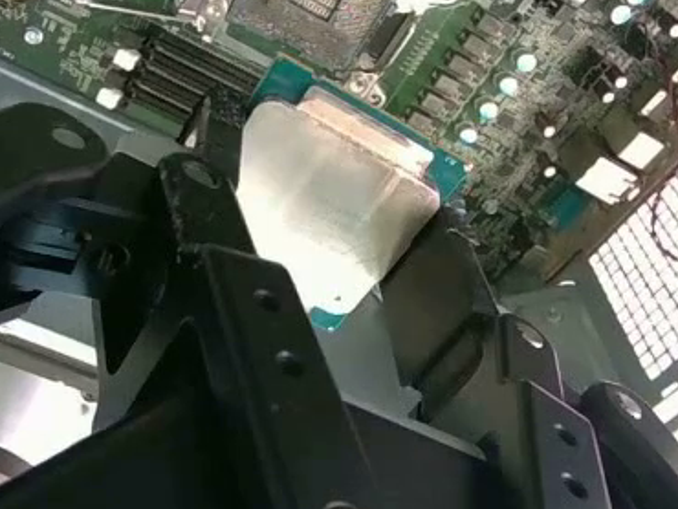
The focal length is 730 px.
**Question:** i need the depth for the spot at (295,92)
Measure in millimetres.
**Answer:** 133 millimetres

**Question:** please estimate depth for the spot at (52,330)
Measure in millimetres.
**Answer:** 209 millimetres

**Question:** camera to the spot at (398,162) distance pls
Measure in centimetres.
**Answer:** 14.1 centimetres

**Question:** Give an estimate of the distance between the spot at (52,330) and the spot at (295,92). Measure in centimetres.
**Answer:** 11.9 centimetres

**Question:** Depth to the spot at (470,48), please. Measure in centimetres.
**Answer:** 30.8 centimetres

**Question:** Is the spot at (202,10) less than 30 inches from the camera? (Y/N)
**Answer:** Y

